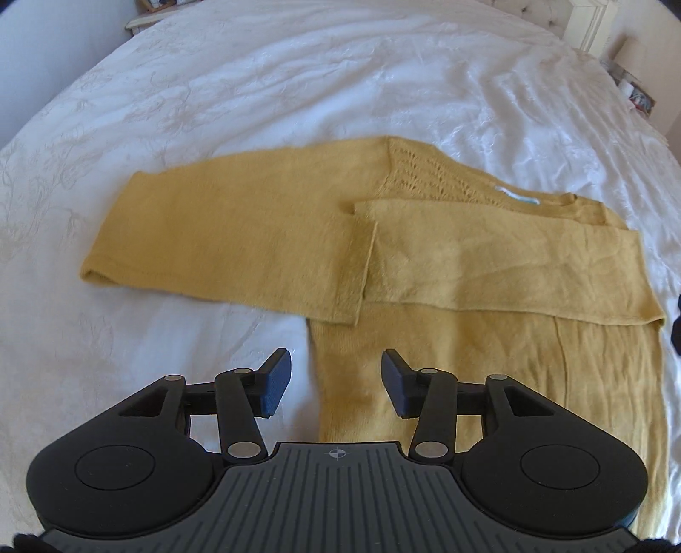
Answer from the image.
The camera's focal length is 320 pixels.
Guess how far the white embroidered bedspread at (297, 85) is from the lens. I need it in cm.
33.2cm
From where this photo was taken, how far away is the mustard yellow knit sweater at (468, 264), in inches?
9.3in
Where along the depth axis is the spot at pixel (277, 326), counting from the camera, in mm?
200mm
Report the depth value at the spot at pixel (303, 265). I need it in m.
0.221m
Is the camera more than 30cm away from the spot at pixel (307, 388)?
No
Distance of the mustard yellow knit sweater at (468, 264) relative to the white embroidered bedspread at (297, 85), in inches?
11.5in
